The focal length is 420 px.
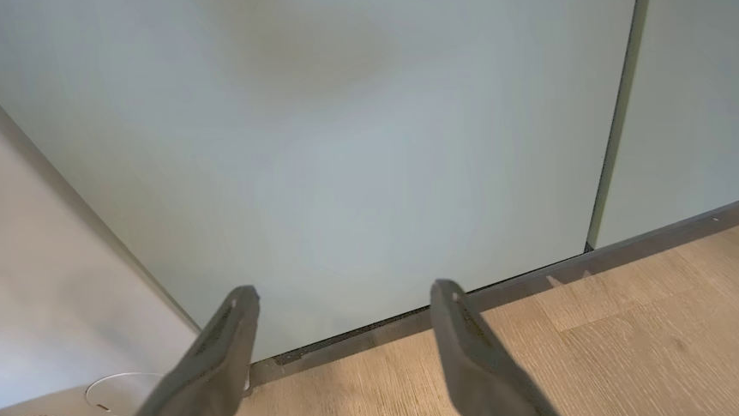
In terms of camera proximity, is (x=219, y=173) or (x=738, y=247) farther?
(x=738, y=247)

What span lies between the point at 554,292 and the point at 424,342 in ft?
0.595

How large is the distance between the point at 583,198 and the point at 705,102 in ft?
0.406

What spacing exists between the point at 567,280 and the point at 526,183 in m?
0.238

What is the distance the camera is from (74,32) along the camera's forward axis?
8.83 inches

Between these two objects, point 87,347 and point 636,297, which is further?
point 636,297

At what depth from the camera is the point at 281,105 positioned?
0.282 m

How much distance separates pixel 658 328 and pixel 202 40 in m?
0.548

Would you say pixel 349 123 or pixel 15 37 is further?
pixel 349 123

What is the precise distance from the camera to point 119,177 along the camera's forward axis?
0.283 metres

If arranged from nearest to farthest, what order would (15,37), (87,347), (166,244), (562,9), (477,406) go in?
(477,406) → (15,37) → (562,9) → (166,244) → (87,347)

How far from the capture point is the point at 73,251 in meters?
0.309

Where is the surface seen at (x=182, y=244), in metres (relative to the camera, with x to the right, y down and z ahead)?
(-0.153, 0.030, 0.330)

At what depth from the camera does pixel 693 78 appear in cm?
35.4

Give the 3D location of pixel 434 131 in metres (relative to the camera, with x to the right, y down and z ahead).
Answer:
(0.049, -0.057, 0.326)

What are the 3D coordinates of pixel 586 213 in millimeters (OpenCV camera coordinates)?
(221, 6, 435)

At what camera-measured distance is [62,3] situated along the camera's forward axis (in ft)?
0.705

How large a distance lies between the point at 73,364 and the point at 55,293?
0.112 meters

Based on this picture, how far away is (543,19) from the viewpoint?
0.293 metres

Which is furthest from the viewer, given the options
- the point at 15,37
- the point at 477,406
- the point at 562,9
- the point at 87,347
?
the point at 87,347

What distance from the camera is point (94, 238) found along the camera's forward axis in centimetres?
30.8

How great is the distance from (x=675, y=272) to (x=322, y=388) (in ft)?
1.539

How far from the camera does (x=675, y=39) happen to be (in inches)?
12.84
